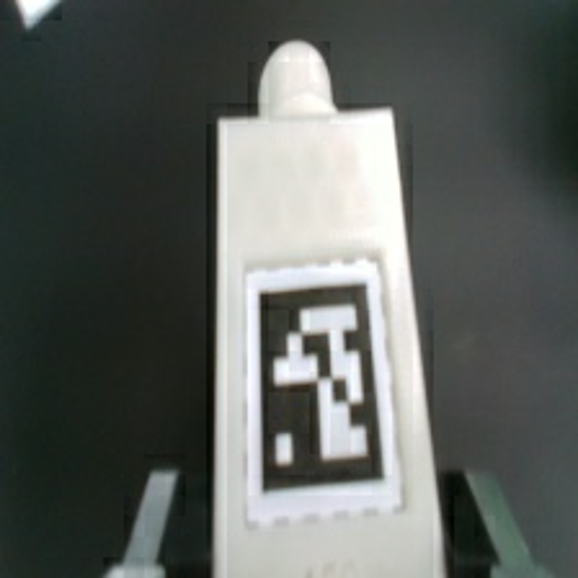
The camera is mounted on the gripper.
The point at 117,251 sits 151 mm from the camera.
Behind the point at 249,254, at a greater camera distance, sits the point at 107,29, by 94 mm.
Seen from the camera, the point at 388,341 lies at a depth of 77 mm.
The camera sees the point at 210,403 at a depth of 140 mm.
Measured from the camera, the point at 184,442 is 137 mm away.
